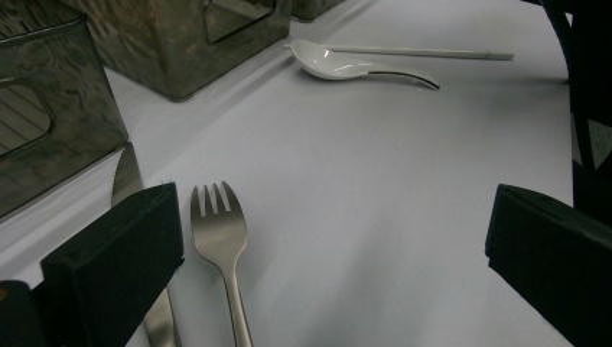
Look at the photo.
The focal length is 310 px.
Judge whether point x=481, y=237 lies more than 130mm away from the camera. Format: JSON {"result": true}
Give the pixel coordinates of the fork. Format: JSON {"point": [220, 239]}
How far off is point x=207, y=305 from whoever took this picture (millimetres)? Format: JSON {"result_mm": 140}
